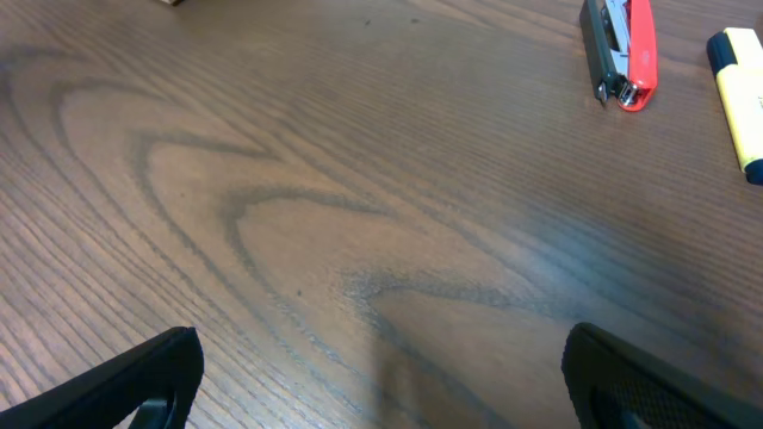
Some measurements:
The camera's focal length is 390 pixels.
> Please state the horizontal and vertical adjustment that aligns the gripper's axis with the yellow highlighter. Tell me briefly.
Shift it 22.1 cm right and 6.3 cm up.
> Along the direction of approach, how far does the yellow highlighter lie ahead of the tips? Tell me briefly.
18.9 cm from the fingertips.
